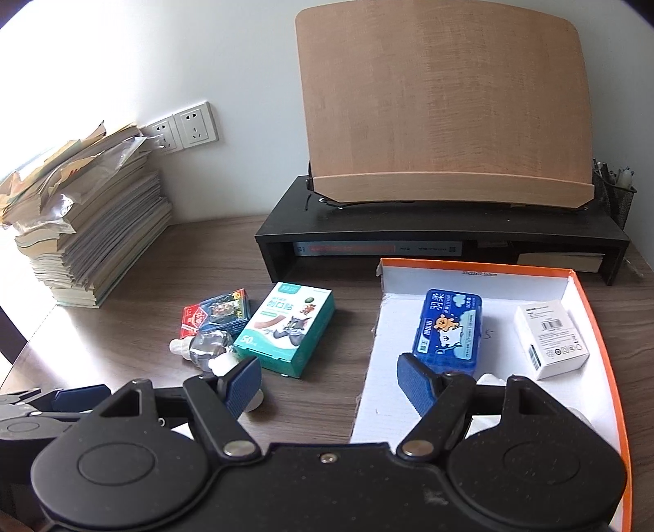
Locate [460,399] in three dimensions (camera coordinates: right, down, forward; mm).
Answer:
(37, 31, 76)

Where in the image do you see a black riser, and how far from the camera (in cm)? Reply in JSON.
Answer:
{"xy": [442, 227], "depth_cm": 31.0}

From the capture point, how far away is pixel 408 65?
28.2 cm

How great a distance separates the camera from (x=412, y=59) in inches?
10.93

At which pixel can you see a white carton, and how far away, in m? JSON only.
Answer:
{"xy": [549, 337], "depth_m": 0.230}

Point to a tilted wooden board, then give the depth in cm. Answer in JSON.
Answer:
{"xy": [442, 102], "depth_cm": 29.4}

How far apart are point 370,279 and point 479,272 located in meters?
0.137

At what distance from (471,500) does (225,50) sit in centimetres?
59.8

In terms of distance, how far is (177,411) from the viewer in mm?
82

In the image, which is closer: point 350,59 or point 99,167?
point 350,59

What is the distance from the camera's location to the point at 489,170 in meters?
0.315

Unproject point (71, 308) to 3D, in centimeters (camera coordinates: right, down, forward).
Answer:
(-52.8, 4.4, 46.1)

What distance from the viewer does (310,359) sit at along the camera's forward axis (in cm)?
30.3

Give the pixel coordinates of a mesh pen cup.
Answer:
[619, 196]

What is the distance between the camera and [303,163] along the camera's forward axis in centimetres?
50.6

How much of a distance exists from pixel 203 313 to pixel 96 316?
0.874 feet

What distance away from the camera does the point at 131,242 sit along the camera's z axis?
0.511 m

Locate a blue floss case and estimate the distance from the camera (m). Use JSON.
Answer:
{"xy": [447, 327], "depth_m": 0.259}

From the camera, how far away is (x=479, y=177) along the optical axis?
0.311 meters

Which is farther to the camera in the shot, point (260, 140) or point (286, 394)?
point (260, 140)

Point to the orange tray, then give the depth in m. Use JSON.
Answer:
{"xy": [567, 303], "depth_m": 0.264}

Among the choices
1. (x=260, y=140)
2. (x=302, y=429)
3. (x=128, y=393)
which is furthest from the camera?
(x=260, y=140)

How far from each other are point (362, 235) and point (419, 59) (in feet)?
0.753
